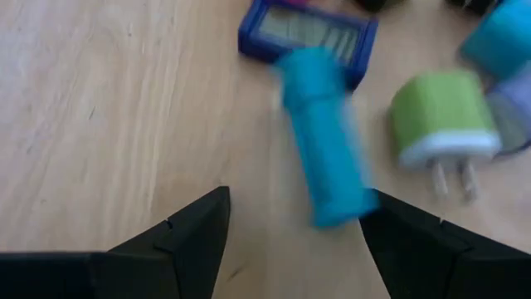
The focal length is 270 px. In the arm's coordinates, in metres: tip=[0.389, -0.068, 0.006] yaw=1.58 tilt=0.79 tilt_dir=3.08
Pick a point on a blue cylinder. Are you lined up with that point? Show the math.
Blue cylinder: at (322, 136)
Spot straight below the gripper: (292, 200)
Error right in the picture ≈ 0.007 m
Error up in the picture ≈ 0.016 m
Picture right, in the arm's axes = (cos(yaw), sin(yaw)) = (cos(1.58), sin(1.58)) = (-0.009, 1.000)
Picture up, in the arm's axes = (-sin(yaw), cos(yaw)) = (-1.000, -0.009)
Move = error right * picture right + error up * picture up = 0.007 * (-0.009, 1.000) + 0.016 * (-1.000, -0.009) = (-0.016, 0.007) m
Goal = tip + move = (0.389, -0.068) + (-0.016, 0.007) = (0.373, -0.061) m
Distance to move = sqrt((-0.016)^2 + 0.007^2) = 0.017 m
Lined up (within 0.02 m)? 0.017 < 0.02, so yes
